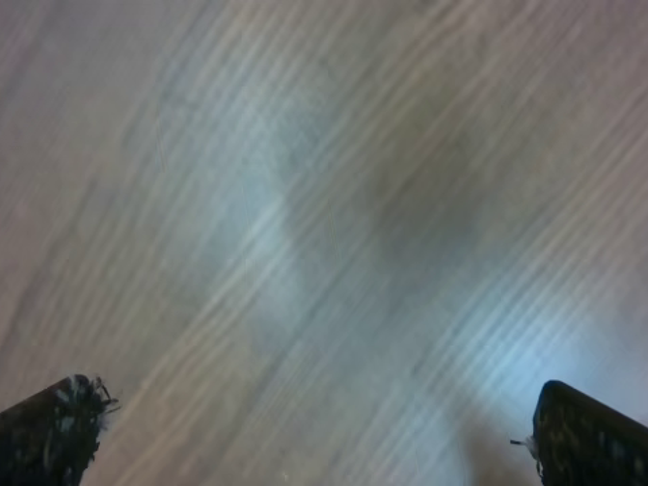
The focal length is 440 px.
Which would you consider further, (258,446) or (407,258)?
(258,446)

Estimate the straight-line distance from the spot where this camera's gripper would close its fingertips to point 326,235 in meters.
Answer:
0.241

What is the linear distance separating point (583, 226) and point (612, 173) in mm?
43

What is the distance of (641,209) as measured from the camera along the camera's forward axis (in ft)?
1.067

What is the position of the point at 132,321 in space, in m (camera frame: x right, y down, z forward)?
(-0.152, 0.063, 0.347)

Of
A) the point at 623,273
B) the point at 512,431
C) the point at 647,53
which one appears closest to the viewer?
the point at 647,53

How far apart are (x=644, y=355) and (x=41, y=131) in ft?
1.629

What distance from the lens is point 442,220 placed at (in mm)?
329

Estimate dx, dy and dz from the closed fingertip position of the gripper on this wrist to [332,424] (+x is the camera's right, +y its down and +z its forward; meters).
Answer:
(0.007, 0.115, 0.266)

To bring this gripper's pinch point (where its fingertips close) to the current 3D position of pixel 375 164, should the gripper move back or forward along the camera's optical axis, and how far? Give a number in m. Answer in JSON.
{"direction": "forward", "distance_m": 0.227}

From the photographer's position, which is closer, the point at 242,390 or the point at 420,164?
the point at 420,164

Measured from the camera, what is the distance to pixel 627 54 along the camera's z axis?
305 mm

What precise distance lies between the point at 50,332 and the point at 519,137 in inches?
15.46

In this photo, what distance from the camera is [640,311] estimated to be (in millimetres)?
340

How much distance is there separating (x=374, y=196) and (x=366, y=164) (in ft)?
0.081

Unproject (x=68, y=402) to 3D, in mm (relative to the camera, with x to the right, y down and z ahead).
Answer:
(-47, 29, 79)

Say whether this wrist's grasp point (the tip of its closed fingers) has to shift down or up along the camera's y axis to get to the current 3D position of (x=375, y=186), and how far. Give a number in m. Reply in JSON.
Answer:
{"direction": "up", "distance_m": 0.076}

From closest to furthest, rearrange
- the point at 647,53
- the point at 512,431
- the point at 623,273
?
the point at 647,53
the point at 623,273
the point at 512,431

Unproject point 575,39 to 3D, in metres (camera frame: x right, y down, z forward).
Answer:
(0.177, -0.143, 0.304)

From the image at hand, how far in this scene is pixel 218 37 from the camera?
0.307 m

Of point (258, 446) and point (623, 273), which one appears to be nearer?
point (623, 273)

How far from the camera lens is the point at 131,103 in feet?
1.037

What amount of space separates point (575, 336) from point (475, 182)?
0.149m

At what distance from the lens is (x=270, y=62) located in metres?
0.310

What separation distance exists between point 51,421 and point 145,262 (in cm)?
28.0

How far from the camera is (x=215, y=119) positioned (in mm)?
318

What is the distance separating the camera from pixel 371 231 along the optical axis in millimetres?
331
